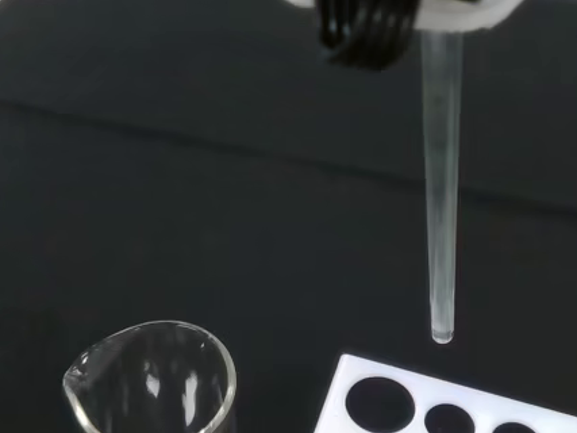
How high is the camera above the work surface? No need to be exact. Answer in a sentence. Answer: It's 39 cm up.
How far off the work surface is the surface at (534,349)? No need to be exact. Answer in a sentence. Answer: Its height is 0 cm.
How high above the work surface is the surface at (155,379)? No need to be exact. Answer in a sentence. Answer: It's 7 cm up.
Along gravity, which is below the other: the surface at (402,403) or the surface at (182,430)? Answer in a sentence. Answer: The surface at (182,430) is lower.
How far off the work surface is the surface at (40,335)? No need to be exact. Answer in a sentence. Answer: Its height is 0 cm.
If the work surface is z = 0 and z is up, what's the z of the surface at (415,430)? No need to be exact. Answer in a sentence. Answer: It's 9 cm up.
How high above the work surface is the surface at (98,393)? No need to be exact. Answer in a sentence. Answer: It's 8 cm up.
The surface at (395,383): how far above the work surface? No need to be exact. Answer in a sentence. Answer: It's 8 cm up.
